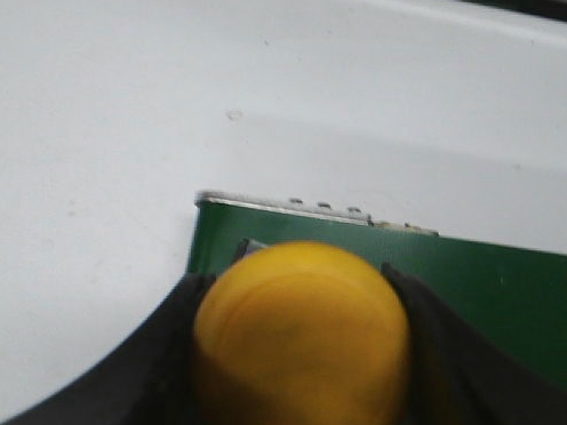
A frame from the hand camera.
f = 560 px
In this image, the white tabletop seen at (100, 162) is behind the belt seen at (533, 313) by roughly 0.068 metres.
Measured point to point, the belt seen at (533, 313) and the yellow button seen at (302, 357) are 0.192 metres apart.
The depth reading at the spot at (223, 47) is 0.349 metres.
